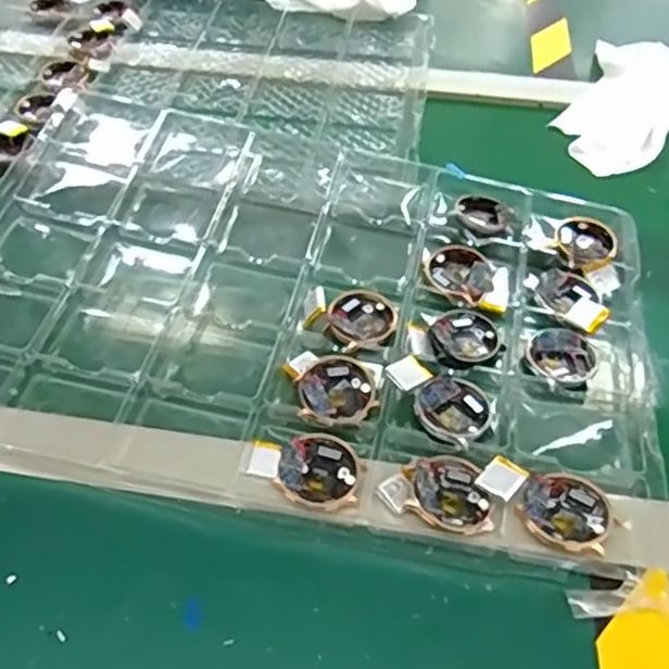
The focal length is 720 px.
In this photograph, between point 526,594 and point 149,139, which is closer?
point 526,594

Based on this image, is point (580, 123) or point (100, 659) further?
point (580, 123)

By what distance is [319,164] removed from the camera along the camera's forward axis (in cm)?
57.8

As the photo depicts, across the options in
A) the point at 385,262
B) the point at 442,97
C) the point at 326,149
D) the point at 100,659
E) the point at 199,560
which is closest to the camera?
the point at 100,659

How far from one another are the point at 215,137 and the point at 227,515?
0.330 m

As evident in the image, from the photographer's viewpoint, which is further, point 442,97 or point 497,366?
point 442,97

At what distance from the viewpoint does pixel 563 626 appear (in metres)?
0.344

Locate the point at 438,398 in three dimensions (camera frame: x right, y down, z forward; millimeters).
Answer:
(61, 38, 427)

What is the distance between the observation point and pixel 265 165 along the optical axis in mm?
562

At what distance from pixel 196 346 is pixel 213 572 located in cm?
16.4

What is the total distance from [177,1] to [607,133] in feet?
1.502

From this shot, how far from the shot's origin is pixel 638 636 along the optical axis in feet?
1.106

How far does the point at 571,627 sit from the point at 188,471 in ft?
0.681

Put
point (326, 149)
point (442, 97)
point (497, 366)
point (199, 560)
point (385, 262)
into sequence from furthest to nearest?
1. point (442, 97)
2. point (326, 149)
3. point (385, 262)
4. point (497, 366)
5. point (199, 560)

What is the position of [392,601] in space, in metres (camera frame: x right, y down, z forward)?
(0.028, 0.130, 0.348)

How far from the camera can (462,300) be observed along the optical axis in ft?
1.585

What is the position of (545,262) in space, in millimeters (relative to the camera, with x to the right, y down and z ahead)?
(148, -50, 511)

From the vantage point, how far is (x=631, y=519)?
374 mm

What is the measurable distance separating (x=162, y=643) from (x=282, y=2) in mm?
669

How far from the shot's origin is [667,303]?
505 mm

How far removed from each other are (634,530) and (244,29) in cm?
59.0

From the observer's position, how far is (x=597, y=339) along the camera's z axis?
464mm

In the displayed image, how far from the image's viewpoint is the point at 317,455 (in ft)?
1.293
